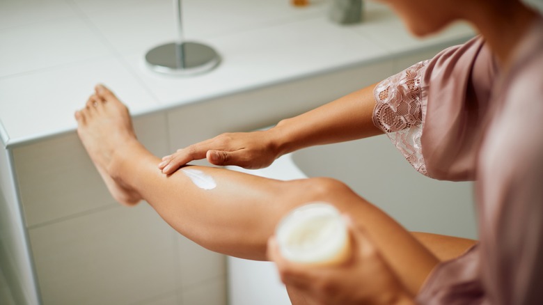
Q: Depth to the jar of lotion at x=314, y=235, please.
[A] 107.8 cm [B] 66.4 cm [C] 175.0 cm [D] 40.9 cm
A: [A] 107.8 cm
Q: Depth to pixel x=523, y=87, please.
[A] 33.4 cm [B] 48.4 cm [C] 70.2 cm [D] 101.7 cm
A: [D] 101.7 cm
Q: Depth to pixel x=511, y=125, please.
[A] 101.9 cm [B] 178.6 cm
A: [A] 101.9 cm
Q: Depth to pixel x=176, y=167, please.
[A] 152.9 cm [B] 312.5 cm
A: [A] 152.9 cm
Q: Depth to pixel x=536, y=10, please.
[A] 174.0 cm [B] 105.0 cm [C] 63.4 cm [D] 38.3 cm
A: [B] 105.0 cm
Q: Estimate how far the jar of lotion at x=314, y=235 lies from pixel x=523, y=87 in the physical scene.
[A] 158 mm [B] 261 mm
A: [B] 261 mm
